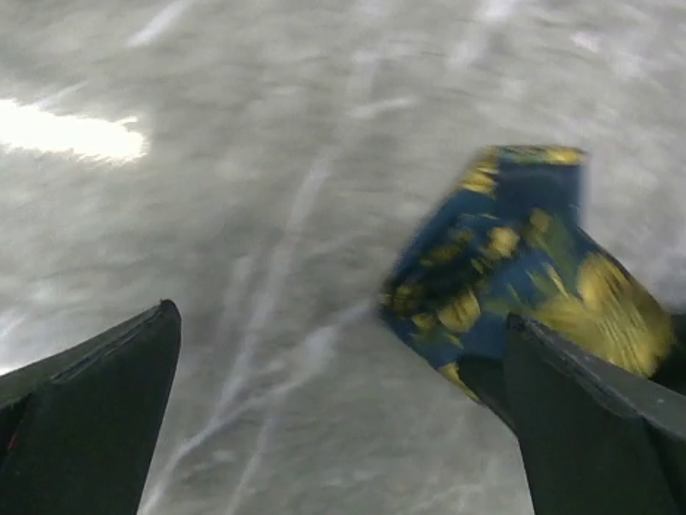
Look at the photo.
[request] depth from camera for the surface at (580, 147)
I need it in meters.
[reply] 0.267
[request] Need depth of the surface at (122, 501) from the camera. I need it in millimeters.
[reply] 119
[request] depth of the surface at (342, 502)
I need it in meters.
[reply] 0.243
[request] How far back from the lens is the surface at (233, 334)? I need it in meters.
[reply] 0.222
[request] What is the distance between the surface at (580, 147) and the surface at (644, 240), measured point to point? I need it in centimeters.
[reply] 6.1
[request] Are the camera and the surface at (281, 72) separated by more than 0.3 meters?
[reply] No.
